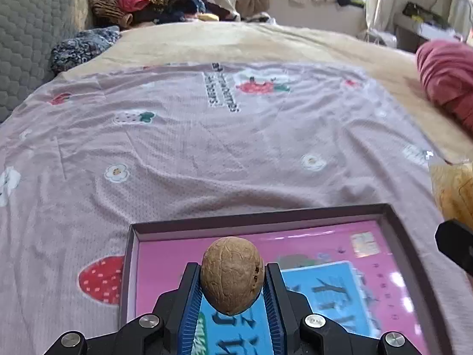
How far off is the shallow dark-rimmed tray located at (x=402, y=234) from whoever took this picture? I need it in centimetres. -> Roughly 26.5 centimetres.
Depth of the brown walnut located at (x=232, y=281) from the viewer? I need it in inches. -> Roughly 4.0 inches.
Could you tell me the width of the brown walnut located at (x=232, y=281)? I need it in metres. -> Roughly 0.027 metres.
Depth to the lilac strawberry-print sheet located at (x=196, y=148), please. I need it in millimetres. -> Roughly 367 millimetres.
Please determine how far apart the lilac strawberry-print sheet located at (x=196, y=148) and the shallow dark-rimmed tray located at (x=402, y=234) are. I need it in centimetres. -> Roughly 29.4 centimetres.
